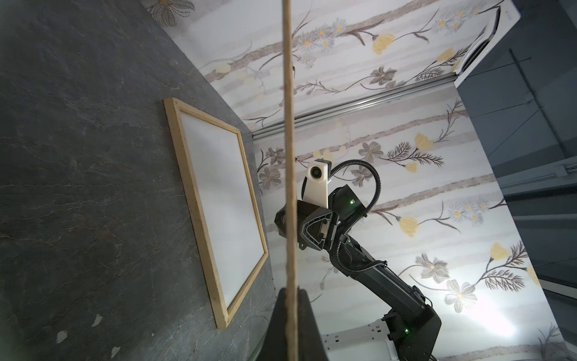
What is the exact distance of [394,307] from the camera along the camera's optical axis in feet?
1.351

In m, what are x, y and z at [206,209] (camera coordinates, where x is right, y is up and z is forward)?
(-0.197, -0.064, 0.451)

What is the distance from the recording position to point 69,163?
8.62 inches

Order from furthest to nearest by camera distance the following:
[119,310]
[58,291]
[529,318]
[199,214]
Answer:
[529,318] > [199,214] > [119,310] > [58,291]

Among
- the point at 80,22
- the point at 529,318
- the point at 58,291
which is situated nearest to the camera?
the point at 58,291

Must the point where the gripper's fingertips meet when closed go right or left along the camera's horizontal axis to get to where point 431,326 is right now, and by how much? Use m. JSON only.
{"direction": "right", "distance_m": 0.272}

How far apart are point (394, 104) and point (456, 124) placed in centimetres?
26.8

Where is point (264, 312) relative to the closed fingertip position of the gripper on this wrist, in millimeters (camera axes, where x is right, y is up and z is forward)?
(-93, -342, 538)

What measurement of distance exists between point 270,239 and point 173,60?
2.258ft

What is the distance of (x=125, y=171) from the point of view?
281 millimetres

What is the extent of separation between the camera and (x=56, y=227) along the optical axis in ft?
0.647

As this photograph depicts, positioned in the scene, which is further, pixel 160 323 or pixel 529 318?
pixel 529 318

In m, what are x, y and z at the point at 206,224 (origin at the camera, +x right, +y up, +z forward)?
(-0.180, -0.088, 0.408)

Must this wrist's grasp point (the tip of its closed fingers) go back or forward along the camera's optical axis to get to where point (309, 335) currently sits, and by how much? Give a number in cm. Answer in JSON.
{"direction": "back", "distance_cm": 3.0}

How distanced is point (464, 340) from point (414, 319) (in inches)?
22.11

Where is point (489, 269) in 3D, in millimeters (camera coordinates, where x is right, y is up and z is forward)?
(735, -319, 756)

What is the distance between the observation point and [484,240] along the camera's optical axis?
77.5 cm

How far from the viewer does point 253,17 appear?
0.508 m

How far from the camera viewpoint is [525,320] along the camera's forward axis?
0.713m

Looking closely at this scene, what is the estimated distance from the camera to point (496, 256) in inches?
29.89

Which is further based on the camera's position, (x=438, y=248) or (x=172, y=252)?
(x=438, y=248)

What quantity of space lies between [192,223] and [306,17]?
22.24 inches

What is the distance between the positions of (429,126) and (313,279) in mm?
804

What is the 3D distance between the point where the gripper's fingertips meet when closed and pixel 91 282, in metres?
0.255

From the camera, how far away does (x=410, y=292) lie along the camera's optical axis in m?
0.420

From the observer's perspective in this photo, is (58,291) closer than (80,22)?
Yes

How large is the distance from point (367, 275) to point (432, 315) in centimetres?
14.8
